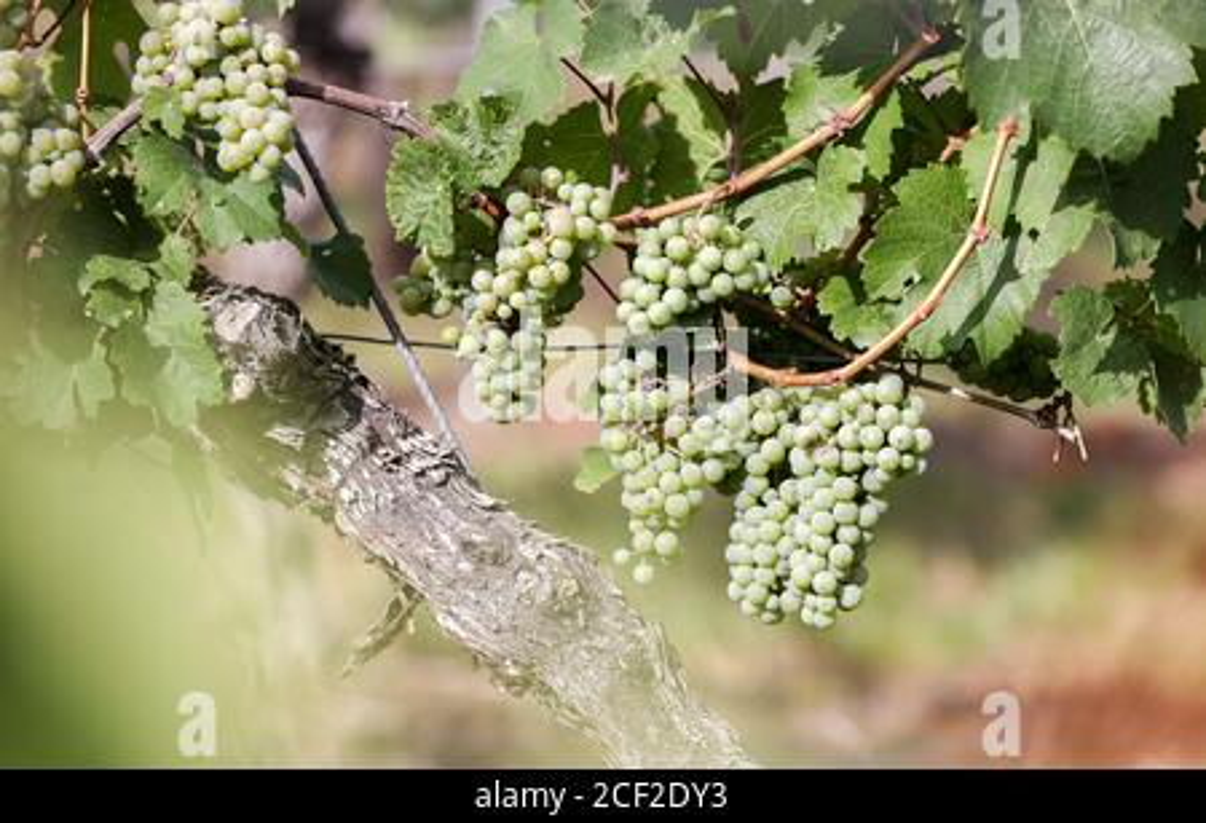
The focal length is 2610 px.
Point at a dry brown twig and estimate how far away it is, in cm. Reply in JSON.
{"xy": [920, 309], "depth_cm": 119.2}
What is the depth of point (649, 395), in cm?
122.3
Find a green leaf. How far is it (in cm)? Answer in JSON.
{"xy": [170, 360], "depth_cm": 120.4}
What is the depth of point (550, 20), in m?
1.237
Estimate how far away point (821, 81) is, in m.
1.224
